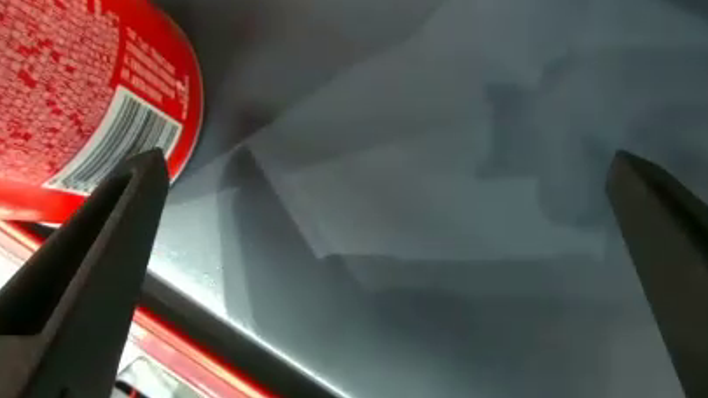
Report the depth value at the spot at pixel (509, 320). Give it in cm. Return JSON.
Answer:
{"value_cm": 15}
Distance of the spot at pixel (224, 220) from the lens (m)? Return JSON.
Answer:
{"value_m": 0.15}
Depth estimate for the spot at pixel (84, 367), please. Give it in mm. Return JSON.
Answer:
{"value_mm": 86}
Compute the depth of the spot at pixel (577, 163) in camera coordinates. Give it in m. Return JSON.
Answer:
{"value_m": 0.15}
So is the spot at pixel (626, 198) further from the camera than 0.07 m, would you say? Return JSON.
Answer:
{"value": true}
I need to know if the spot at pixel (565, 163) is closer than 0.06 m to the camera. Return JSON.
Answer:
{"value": false}
